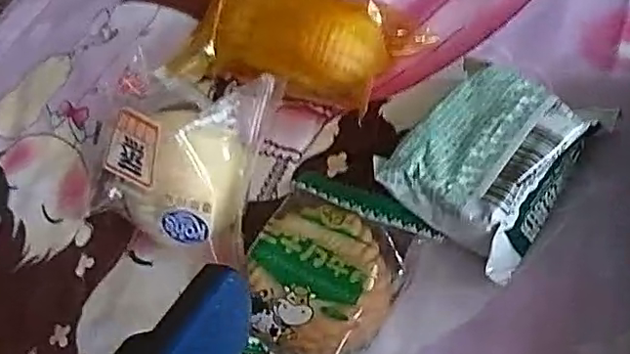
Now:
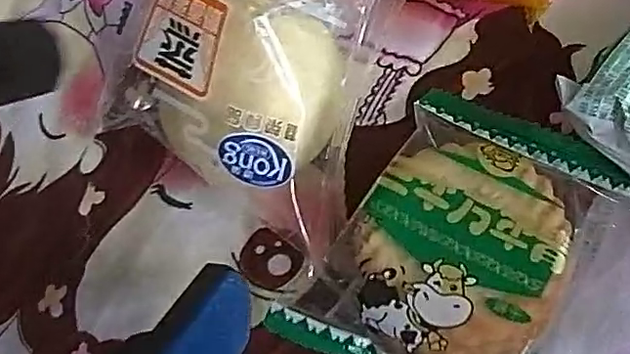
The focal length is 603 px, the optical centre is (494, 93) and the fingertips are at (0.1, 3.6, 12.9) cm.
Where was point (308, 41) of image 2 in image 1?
[213, 146]
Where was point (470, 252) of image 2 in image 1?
[313, 278]
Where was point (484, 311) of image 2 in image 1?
[321, 314]
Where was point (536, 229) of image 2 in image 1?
[356, 261]
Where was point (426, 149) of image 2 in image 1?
[290, 213]
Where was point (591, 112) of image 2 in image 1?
[391, 180]
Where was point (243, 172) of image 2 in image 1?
[178, 236]
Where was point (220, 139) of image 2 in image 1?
[162, 215]
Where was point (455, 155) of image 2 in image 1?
[307, 216]
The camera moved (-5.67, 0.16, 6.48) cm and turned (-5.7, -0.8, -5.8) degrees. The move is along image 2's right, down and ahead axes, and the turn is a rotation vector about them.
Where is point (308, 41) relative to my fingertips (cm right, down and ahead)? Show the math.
Same point in image 1: (213, 146)
Lens distortion: too large to triangulate
Depth ≈ 14.7 cm
Right of the camera ≈ -4.7 cm
Down from the camera ≈ -1.3 cm
Offset = (right, down, depth) - fingertips = (-4.7, -1.3, 14.7) - (0.1, 3.6, 12.9) = (-4.8, -4.9, 1.8) cm
Would the fingertips close on that exact spot? no
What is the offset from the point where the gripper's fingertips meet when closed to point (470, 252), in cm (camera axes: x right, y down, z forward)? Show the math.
Same point in image 1: (313, 278)
Lens distortion: too large to triangulate
Depth ≈ 12.7 cm
Right of the camera = (x - centre x) · depth / focal length = (470 - 494) · 12.7 / 603 = -0.5 cm
Down from the camera = (y - centre y) · depth / focal length = (252 - 93) · 12.7 / 603 = 3.3 cm
Offset = (right, down, depth) - fingertips = (-0.5, 3.3, 12.7) - (0.1, 3.6, 12.9) = (-0.6, -0.3, -0.2) cm
Would the fingertips close on that exact spot? yes
